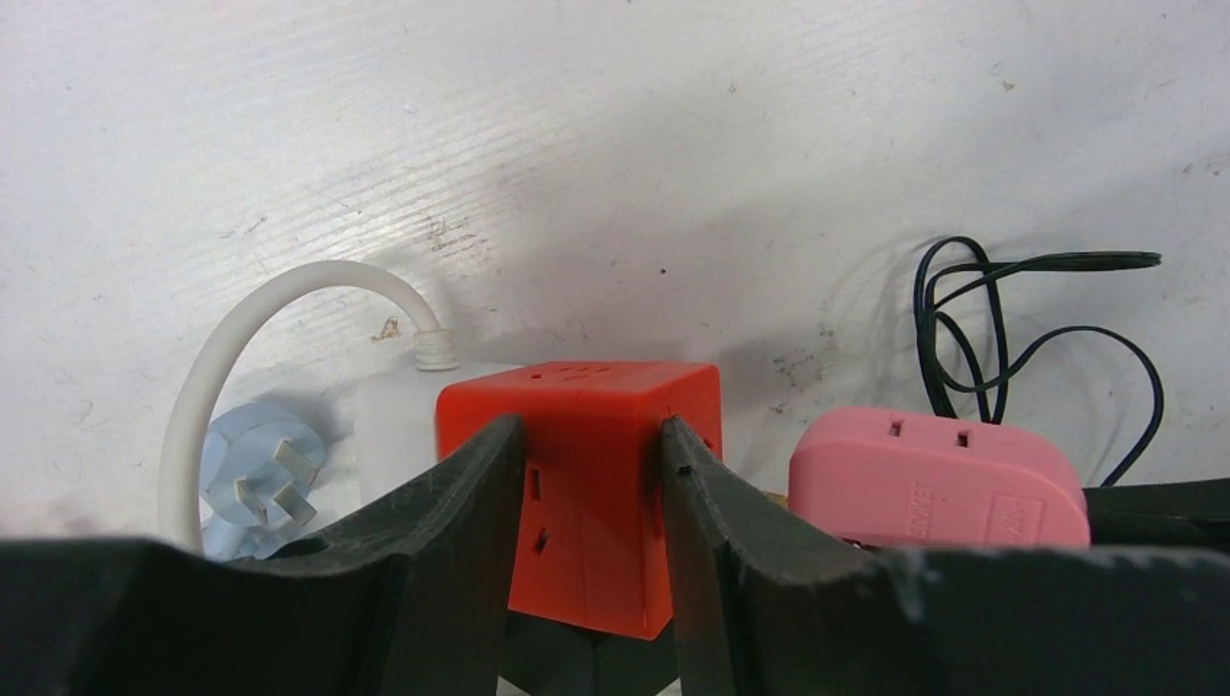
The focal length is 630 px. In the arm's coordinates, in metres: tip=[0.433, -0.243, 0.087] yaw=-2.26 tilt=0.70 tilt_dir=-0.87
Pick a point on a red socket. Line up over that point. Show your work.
Red socket: pixel (580, 389)
Where the gripper would land: (590, 427)
Offset right in the image ≈ -0.003 m
Offset up in the image ≈ 0.009 m
Image right, in the arm's axes = (cos(yaw), sin(yaw)) = (cos(-2.26), sin(-2.26)) = (-0.636, -0.772)
Image up, in the arm's axes = (-sin(yaw), cos(yaw)) = (0.772, -0.636)
Move = offset right × image right + offset up × image up = -0.003 × (-0.636, -0.772) + 0.009 × (0.772, -0.636) = (0.009, -0.003) m
New position = tip + move = (0.433, -0.243) + (0.009, -0.003) = (0.442, -0.246) m
Distance to move = √(0.009² + (-0.003)²) = 0.009 m
Lined up already (within 0.02 m)? 0.009 < 0.02, so yes
